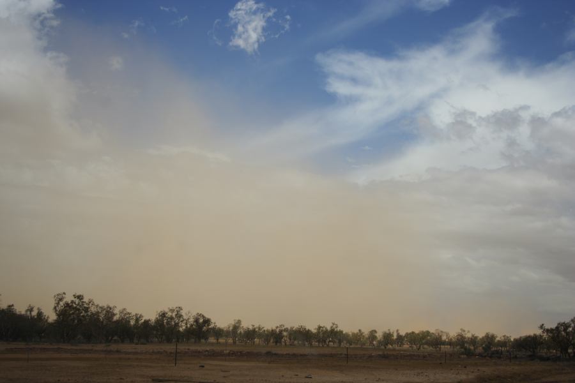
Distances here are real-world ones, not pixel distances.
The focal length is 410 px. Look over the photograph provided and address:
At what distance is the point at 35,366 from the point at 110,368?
6.81 m

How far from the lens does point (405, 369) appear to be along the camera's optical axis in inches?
2108

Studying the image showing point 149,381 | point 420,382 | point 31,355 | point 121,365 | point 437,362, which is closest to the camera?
point 149,381

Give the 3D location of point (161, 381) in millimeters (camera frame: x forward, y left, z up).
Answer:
(32000, 9792, -14825)

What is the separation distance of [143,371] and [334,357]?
156 feet

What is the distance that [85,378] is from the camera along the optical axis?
103 ft

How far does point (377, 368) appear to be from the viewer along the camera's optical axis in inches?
2108

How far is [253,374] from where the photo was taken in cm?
4022

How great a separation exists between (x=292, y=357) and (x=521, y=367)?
36907 mm

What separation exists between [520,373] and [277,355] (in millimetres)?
43090

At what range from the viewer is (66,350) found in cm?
7081

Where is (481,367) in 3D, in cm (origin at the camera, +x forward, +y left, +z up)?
(5850, -2765, -2519)

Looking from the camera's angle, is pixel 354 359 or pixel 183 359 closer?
pixel 183 359

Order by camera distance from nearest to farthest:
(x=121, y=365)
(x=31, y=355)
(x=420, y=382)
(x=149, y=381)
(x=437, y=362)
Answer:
(x=149, y=381) → (x=420, y=382) → (x=121, y=365) → (x=31, y=355) → (x=437, y=362)

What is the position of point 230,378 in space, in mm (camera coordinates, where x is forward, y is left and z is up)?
(36062, 5026, -16426)

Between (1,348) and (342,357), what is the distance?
60.1 meters

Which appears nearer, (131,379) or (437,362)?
(131,379)

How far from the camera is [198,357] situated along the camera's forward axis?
212 feet

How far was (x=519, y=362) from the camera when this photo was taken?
3041 inches

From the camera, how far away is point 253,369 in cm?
4556

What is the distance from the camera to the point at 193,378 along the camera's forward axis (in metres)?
34.5

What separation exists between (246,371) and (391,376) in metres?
15.2

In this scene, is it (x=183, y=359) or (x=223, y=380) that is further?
(x=183, y=359)
